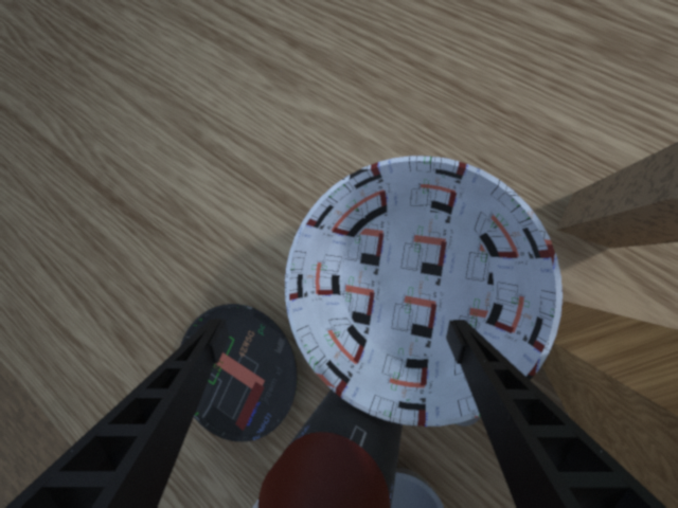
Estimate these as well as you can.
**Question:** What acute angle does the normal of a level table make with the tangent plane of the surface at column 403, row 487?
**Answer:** ~90 degrees

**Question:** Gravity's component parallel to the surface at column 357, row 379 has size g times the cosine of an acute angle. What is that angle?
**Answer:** ~6 degrees

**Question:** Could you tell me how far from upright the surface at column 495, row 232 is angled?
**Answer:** ~19 degrees

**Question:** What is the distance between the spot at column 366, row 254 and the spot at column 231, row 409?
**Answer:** ~206 millimetres

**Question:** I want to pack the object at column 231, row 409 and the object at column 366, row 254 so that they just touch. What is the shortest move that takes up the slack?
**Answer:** ~53 millimetres

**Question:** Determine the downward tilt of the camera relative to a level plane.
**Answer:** ~75 degrees

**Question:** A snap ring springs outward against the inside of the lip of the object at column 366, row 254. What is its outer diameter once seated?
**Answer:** ~159 millimetres

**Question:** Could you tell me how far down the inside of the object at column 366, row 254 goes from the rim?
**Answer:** ~79 millimetres

